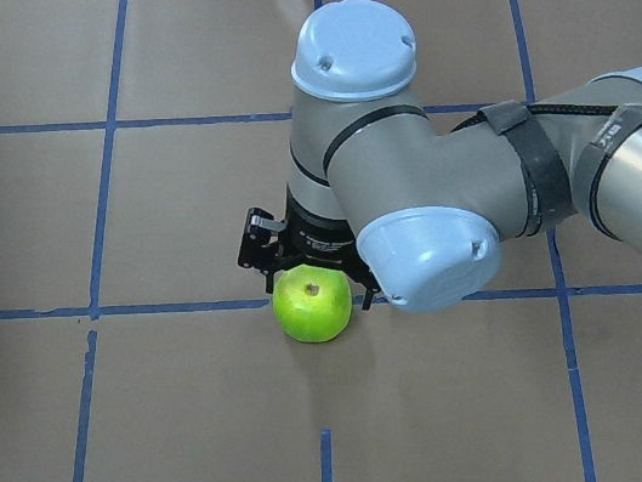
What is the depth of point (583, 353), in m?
0.844
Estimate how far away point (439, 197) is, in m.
0.494
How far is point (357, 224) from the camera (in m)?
0.523
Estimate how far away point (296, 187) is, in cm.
63.4
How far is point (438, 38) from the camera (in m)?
1.022
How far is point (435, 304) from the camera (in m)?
0.529
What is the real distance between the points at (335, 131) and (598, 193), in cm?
16.3
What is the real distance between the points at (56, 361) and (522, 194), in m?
0.546
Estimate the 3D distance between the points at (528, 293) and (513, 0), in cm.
39.7
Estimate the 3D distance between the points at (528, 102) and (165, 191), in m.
0.426
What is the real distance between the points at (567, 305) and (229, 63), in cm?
48.8
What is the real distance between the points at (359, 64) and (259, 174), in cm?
44.5
